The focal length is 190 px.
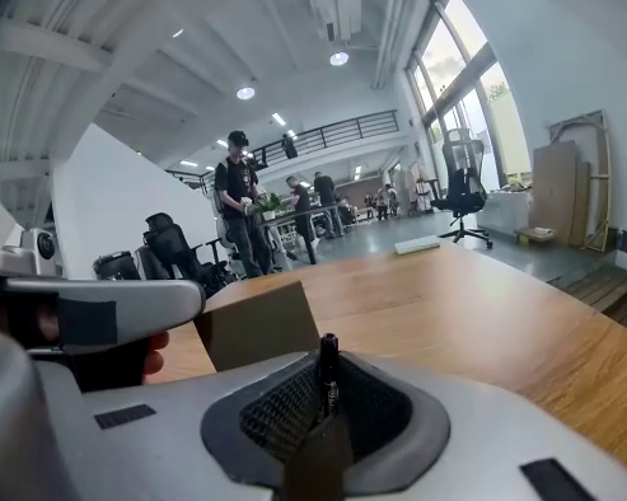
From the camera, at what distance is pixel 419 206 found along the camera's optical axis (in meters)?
4.563

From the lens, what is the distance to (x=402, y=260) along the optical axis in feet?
2.008

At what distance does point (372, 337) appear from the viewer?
296 mm

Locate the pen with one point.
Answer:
(328, 369)

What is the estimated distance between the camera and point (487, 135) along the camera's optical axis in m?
2.286

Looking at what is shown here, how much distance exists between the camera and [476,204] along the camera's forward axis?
60.32 inches

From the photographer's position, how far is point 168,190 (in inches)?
154.80

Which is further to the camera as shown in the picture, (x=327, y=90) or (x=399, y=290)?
(x=327, y=90)

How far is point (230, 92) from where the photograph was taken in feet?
16.734

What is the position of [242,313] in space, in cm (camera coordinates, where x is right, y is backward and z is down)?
(-5.7, -14.5, 5.0)

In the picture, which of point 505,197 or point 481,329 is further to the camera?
point 505,197

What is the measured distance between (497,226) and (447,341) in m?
2.726

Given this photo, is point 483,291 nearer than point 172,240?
Yes

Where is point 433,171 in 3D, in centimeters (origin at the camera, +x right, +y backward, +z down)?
(313.7, -436.5, -217.0)

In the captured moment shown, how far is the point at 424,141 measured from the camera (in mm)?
4301

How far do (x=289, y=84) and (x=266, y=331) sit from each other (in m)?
7.455

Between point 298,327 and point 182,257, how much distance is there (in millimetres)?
2048

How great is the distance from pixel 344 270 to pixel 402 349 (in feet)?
1.497
